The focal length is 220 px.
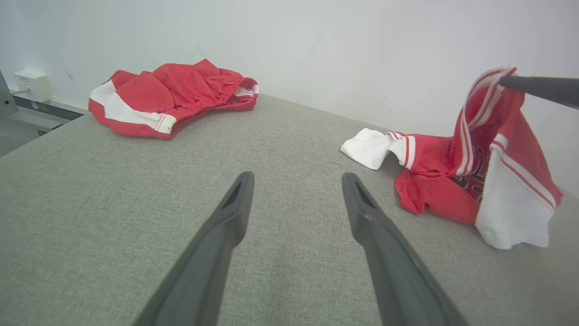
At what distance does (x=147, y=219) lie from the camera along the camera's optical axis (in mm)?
193

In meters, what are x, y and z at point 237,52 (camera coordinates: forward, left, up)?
(0.613, 0.150, 0.337)

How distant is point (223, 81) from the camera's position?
0.382m

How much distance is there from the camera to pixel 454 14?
52.2 centimetres

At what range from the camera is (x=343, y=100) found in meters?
0.658

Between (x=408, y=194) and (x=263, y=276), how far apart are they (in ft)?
0.645

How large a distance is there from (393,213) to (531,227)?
15.9 centimetres

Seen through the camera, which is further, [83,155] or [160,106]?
[160,106]

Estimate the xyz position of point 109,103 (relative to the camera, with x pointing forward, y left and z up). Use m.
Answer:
(0.281, 0.240, 0.091)

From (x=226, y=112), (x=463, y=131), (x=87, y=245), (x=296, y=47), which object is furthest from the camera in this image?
(x=296, y=47)

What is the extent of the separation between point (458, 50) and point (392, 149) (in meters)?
0.498

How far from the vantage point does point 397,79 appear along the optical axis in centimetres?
61.3

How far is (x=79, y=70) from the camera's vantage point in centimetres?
67.4

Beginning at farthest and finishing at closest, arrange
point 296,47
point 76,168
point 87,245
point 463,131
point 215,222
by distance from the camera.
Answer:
point 296,47 → point 463,131 → point 76,168 → point 87,245 → point 215,222

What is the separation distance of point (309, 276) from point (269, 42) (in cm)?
60.5

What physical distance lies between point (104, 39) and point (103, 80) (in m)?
0.129

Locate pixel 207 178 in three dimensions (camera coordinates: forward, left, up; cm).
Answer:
(23.7, 9.0, -0.8)

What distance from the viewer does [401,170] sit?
1.074 ft

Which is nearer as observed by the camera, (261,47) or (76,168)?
(76,168)

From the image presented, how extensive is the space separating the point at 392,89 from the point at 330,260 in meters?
0.594

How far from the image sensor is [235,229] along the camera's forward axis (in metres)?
0.081

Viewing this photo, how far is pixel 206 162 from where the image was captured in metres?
0.254

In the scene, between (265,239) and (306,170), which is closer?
(265,239)
